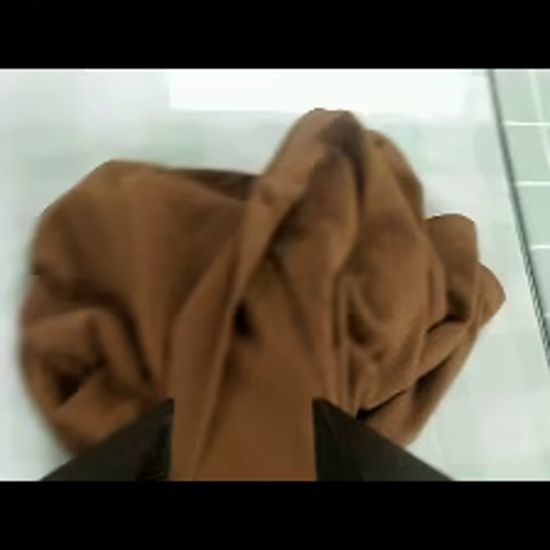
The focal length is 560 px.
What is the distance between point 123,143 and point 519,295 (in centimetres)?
29.7

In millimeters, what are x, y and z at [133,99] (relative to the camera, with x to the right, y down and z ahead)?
(-71, -140, 381)

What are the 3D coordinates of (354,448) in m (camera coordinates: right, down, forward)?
(0.031, 0.039, 0.153)

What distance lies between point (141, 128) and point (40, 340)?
15.8 centimetres

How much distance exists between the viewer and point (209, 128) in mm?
387

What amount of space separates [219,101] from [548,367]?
0.296 meters

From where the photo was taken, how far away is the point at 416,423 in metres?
0.350

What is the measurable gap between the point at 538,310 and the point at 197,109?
0.281 metres

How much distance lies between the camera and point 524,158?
0.436m

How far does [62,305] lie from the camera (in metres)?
0.320

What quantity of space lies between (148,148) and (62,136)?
5.5cm

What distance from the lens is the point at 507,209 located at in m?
0.422

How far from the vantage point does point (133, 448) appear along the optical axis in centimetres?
15.0

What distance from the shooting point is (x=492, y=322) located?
15.59 inches

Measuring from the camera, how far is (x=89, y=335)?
305 millimetres

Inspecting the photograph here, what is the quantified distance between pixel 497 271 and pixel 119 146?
0.918ft

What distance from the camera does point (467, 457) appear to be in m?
0.368

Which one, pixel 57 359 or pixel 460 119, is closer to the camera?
pixel 57 359

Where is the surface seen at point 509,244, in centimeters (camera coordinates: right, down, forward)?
(19.9, -4.5, 41.5)
